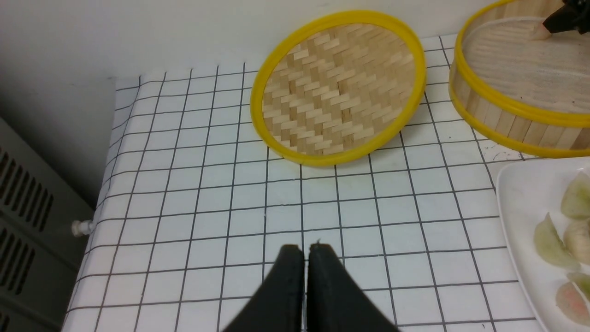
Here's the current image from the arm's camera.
The lid located at <341, 81> sits 63.4 centimeters from the camera.
The span of the lid located at <341, 81> from edge to edge is 26.0 centimeters.
